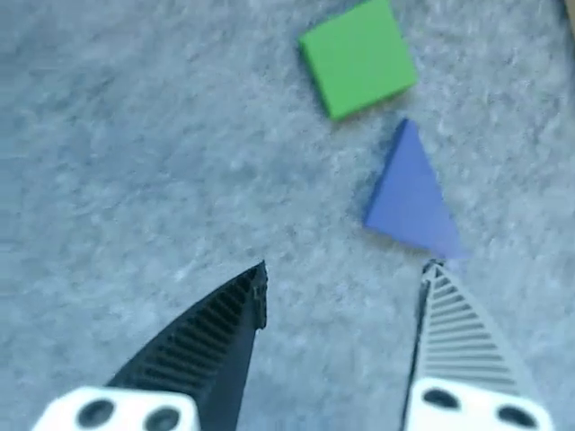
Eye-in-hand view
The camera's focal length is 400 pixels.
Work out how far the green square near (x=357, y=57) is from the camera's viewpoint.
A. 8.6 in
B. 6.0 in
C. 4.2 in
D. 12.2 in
B

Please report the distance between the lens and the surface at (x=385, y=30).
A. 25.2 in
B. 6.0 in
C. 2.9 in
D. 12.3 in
B

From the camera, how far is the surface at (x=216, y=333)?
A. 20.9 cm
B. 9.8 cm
B

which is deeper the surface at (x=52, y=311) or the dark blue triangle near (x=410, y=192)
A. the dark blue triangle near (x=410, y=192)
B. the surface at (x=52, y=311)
B

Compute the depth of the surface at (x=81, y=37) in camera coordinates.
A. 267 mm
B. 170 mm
B

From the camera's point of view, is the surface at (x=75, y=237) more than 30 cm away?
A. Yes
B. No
B

